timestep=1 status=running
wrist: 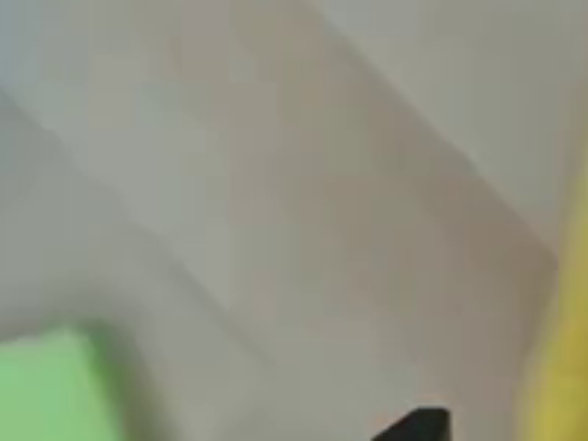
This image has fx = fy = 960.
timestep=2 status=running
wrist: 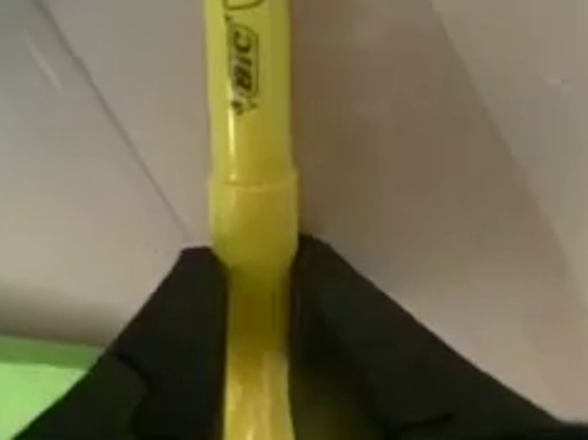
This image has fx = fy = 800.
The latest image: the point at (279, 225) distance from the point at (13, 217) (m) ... 0.034
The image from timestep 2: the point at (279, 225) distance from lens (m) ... 0.093
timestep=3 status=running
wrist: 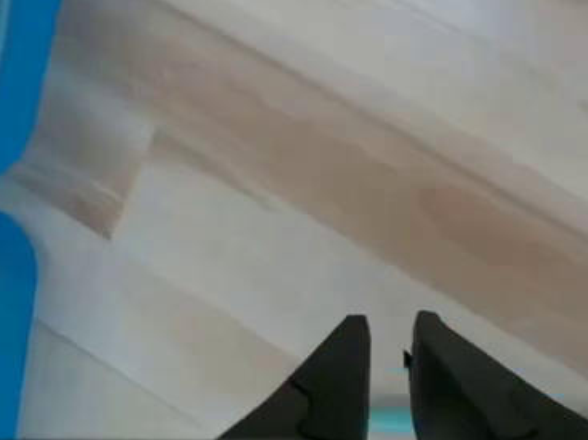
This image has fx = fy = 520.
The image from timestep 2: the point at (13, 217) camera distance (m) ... 0.097
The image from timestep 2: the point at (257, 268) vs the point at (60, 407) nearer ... point at (60, 407)
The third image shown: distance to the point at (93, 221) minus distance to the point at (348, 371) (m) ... 0.104
